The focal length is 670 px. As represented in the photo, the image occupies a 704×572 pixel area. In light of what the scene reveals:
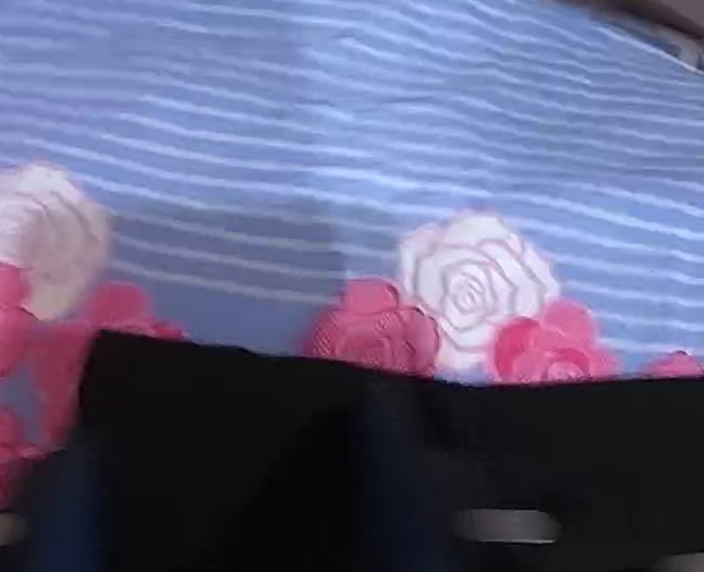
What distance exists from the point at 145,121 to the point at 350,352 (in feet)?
0.246

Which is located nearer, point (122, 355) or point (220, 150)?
point (122, 355)

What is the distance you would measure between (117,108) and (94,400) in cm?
7.5

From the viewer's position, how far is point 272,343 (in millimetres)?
133

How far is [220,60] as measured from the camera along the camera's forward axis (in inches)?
6.49

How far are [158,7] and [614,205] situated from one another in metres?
0.133

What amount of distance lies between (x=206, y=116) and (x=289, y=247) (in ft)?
0.137

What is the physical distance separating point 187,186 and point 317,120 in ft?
0.117

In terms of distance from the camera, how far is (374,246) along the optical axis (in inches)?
5.73

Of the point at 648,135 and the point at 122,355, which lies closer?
the point at 122,355

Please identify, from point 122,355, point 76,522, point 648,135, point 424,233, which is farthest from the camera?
point 648,135

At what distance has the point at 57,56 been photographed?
16.2cm

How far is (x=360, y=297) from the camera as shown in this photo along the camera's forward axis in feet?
0.458

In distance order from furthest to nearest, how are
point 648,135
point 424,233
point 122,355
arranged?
point 648,135
point 424,233
point 122,355

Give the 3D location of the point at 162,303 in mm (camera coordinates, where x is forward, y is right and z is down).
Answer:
(134, -38, 4)

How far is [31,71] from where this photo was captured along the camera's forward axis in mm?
159

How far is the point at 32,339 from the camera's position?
12.7 centimetres

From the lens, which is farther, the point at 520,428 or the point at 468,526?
the point at 520,428

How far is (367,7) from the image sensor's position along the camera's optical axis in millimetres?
177

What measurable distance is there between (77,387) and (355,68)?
4.09 inches

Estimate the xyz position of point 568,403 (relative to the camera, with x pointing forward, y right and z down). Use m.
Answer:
(0.133, 0.045, 0.024)

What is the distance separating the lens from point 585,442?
0.425 ft

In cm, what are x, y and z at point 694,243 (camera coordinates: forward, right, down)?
(15.6, 8.8, -0.9)
